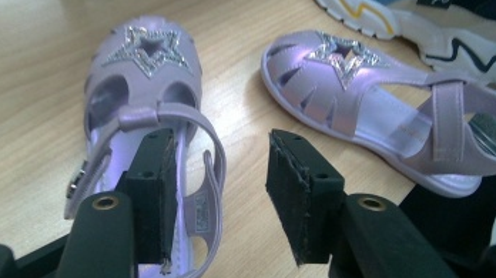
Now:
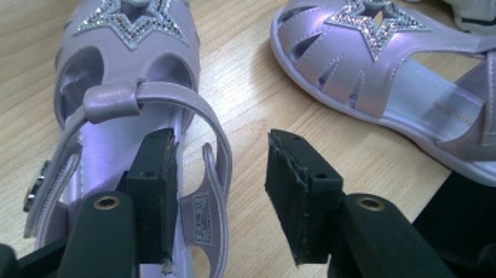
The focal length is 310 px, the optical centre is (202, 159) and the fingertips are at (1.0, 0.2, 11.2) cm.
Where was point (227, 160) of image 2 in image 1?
[223, 163]
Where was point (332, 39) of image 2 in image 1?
[310, 71]
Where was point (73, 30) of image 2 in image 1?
[101, 61]
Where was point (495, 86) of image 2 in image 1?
[438, 112]
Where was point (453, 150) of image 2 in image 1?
[414, 165]
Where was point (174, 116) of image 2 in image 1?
[180, 130]
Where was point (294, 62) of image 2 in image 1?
[280, 89]
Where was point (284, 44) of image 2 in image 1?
[272, 74]
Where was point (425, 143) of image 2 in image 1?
[391, 158]
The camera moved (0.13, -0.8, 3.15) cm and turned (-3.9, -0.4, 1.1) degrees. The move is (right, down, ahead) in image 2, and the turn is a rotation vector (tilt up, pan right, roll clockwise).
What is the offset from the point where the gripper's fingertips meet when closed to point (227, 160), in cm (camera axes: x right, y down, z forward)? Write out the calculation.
Same point in image 1: (223, 163)
Lens distortion: small
Without the rotation = (223, 163) rotated by (3.9, 0.4, -1.1) degrees = (225, 141)
Parallax in y = 141 - 160 = -19 px
Pixels from centre = 141 - 159 = -18 px
Depth = (focal length × move down - pixels from centre × move ahead) / parallax = (310 × (-0.8) - (-18) × 3.15) / (-19) = (-248 - (-56.7)) / (-19) = -191.3 / (-19) = 10.1 cm
Right of the camera = (x - centre x) × depth / focal length = (227 - 202) × 10.1 / 310 = 0.8 cm
Down from the camera = (y - centre y) × depth / focal length = (160 - 159) × 10.1 / 310 = 0.0 cm
From the fingertips = (right, down, depth) - fingertips = (0.8, 0.0, 10.1) - (1.0, 0.2, 11.2) = (-0.2, -0.2, -1.1) cm
Would closing now pinch that exact spot? yes
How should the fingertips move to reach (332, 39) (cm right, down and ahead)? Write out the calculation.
Same point in image 1: (310, 71)
Lens distortion: small
Without the rotation = (310, 71) rotated by (3.9, 0.4, -1.1) degrees = (313, 45)
Parallax in x = 313 - 332 = -19 px
Pixels from centre = 313 - 202 = 111 px
Depth = (focal length × move right - pixels from centre × move ahead) / parallax = (310 × 0.13 - 111 × 3.15) / (-19) = (40.3 - 349.65) / (-19) = -309.35 / (-19) = 16.3 cm
Right of the camera = (x - centre x) × depth / focal length = (332 - 202) × 16.3 / 310 = 6.8 cm
Down from the camera = (y - centre y) × depth / focal length = (39 - 159) × 16.3 / 310 = -6.3 cm
From the fingertips = (right, down, depth) - fingertips = (6.8, -6.3, 16.3) - (1.0, 0.2, 11.2) = (5.8, -6.5, 5.1) cm
Would closing now pinch that exact spot? no
